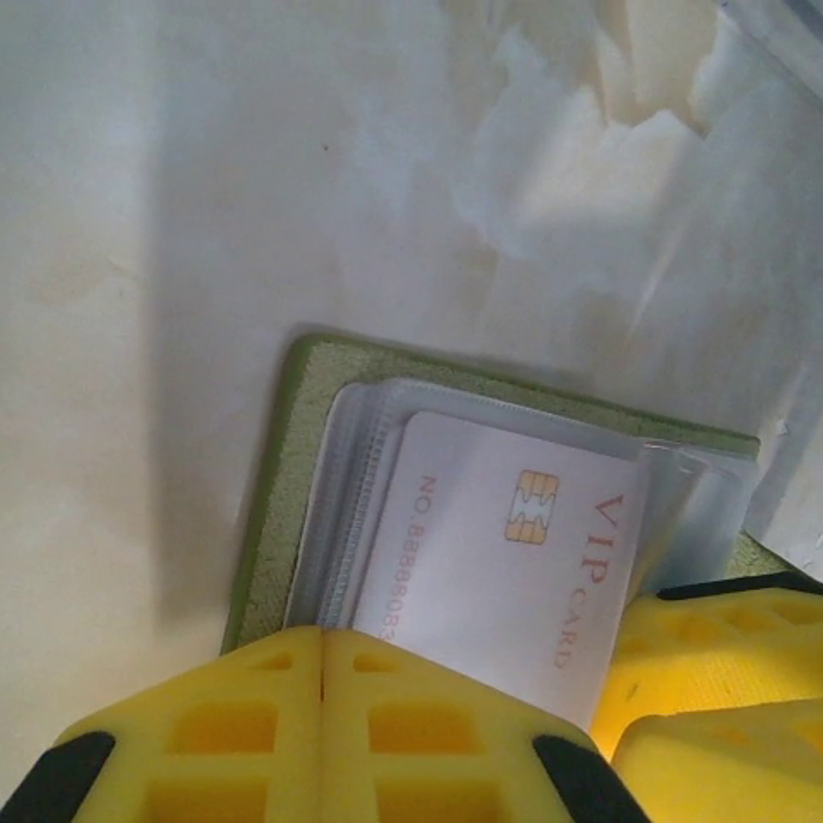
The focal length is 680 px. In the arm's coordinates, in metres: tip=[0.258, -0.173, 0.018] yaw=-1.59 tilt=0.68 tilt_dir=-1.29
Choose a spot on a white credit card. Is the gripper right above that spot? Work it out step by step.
White credit card: pixel (508, 556)
Where the gripper would land: (288, 636)
Gap right in the image ≈ 0.032 m
Gap up in the image ≈ 0.010 m
Image right, in the arm's axes = (cos(yaw), sin(yaw)) = (cos(-1.59), sin(-1.59)) = (-0.019, -1.000)
Image up, in the arm's axes = (-sin(yaw), cos(yaw)) = (1.000, -0.019)
Move = gap right × image right + gap up × image up = 0.032 × (-0.019, -1.000) + 0.010 × (1.000, -0.019) = (0.009, -0.032) m
New position = tip + move = (0.258, -0.173) + (0.009, -0.032) = (0.267, -0.205) m
Length of the move = √(0.009² + (-0.032)²) = 0.033 m
Lined up (within 0.02 m)? 0.033 ≥ 0.02, so no
